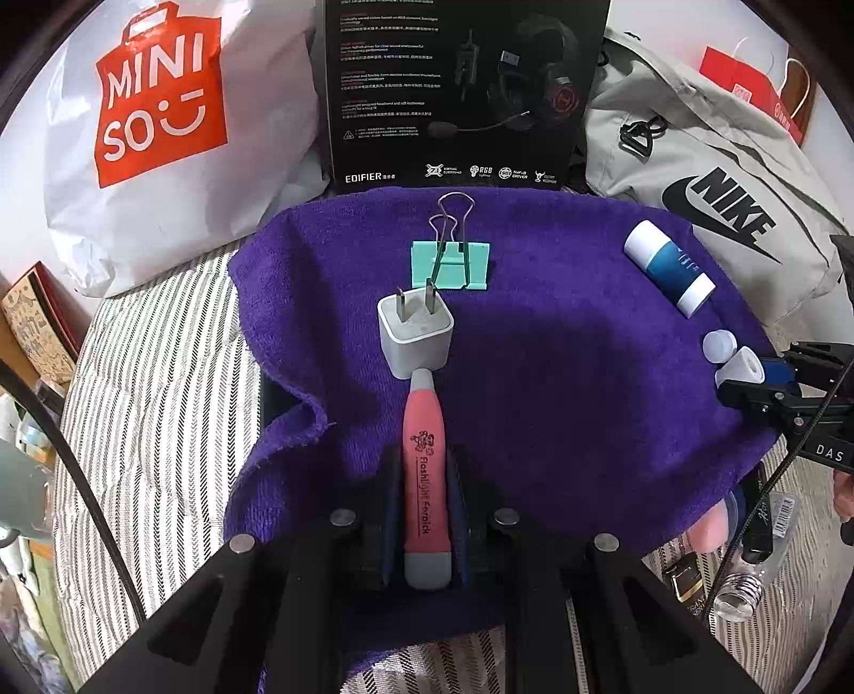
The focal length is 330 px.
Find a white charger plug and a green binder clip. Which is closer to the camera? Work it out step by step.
White charger plug: pixel (415, 342), depth ≈ 12.7 cm
Green binder clip: pixel (451, 265), depth ≈ 16.8 cm
Comparison: 12.7 < 16.8
Closer: white charger plug
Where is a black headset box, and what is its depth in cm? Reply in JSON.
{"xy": [459, 91], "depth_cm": 17.2}
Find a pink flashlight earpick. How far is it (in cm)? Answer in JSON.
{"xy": [425, 454], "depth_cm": 11.8}
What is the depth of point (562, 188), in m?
0.28
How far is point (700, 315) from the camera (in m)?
0.19
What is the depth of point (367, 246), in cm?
17.6
